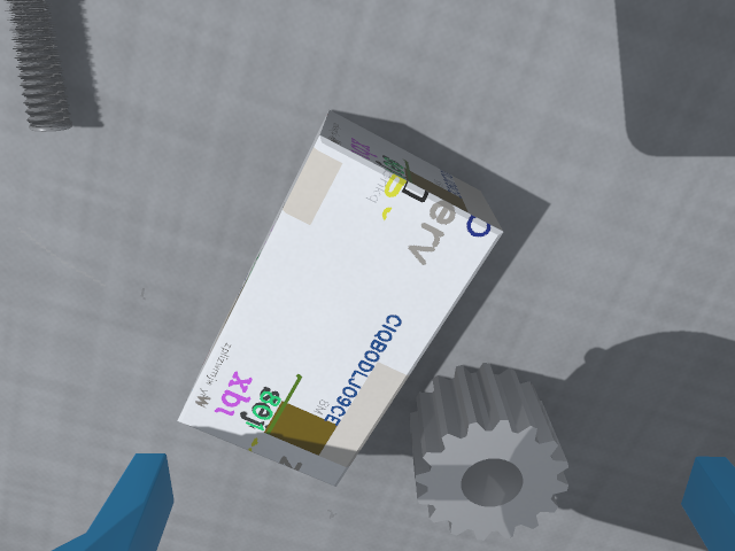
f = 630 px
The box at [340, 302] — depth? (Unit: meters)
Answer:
I'd estimate 0.113 metres.
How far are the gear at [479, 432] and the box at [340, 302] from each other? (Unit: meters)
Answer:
0.043 metres
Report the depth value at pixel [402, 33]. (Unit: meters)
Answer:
I'd estimate 0.120 metres.
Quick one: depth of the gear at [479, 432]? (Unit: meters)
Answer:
Its depth is about 0.130 metres.
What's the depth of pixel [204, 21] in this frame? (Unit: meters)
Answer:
It's 0.120 metres away.
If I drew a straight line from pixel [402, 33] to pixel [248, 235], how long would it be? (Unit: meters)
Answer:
Roughly 0.052 metres.
